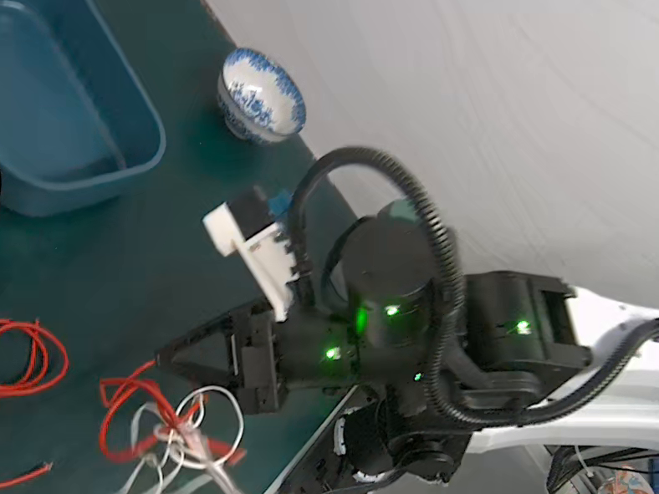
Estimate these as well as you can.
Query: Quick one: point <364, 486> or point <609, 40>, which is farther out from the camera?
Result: point <609, 40>
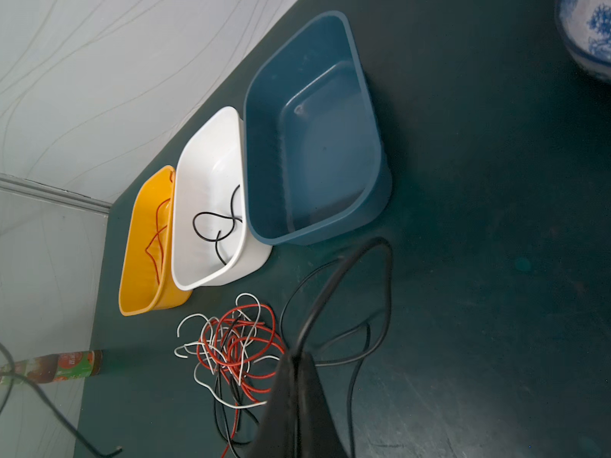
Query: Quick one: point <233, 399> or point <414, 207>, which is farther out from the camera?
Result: point <233, 399>
